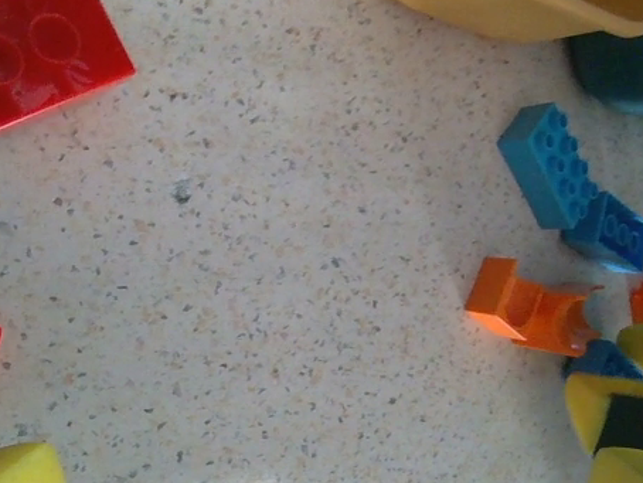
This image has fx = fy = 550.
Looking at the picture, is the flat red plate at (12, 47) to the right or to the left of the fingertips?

left

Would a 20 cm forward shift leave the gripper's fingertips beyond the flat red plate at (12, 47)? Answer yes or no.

yes

